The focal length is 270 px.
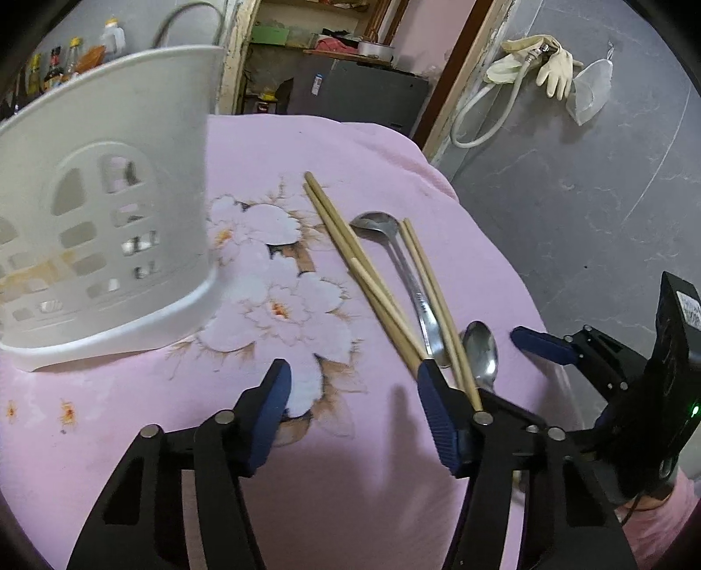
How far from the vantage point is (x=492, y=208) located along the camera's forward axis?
79.0 centimetres

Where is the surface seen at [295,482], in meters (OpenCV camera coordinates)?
(-0.025, 0.082, 0.096)

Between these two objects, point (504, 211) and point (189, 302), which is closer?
point (189, 302)

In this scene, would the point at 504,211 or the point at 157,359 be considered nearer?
the point at 157,359

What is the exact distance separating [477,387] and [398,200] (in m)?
0.201

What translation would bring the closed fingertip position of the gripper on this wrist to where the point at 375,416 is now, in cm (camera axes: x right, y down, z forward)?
(1.2, 2.8, -0.1)

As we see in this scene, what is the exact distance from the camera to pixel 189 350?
4.59 inches

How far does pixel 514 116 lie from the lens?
2.012 feet

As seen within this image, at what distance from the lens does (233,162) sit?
0.761 feet

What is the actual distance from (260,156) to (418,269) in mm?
204

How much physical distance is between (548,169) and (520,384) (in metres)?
0.738

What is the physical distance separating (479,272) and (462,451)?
203mm

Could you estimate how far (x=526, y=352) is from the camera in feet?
0.622

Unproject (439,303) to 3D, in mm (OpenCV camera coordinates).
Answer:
(64, 5, 190)

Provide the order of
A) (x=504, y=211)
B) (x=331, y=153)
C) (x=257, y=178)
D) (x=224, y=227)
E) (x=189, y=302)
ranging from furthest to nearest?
(x=504, y=211) > (x=331, y=153) > (x=257, y=178) > (x=224, y=227) > (x=189, y=302)

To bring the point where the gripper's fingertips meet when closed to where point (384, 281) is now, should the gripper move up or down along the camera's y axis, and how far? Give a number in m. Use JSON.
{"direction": "up", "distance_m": 0.045}

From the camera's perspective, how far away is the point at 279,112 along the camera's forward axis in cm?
134.0

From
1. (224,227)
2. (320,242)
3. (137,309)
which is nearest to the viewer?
(137,309)

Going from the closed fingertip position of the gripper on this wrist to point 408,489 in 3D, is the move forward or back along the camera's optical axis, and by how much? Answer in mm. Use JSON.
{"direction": "back", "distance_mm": 24}

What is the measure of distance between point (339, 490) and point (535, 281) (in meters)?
0.808

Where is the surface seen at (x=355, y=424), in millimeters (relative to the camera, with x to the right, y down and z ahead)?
(2, 64, 123)

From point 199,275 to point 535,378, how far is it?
0.801 ft

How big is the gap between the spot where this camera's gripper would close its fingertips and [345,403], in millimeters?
20

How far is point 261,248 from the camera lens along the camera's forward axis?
17.4 centimetres

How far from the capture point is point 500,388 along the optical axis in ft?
0.525

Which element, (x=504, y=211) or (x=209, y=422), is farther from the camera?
(x=504, y=211)

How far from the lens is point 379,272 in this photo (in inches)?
7.71
